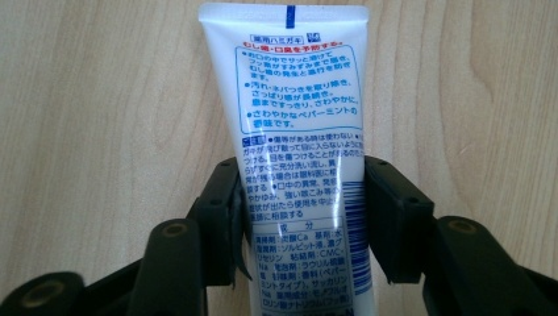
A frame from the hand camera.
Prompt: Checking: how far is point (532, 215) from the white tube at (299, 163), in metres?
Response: ~0.118 metres

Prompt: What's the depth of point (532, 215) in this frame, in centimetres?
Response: ~12.4 centimetres

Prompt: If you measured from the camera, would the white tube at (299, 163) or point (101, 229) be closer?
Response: The white tube at (299, 163)

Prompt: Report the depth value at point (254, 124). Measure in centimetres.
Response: ~7.7 centimetres

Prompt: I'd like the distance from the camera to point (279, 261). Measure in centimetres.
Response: ~7.3 centimetres

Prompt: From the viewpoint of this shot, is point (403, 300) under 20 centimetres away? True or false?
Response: True

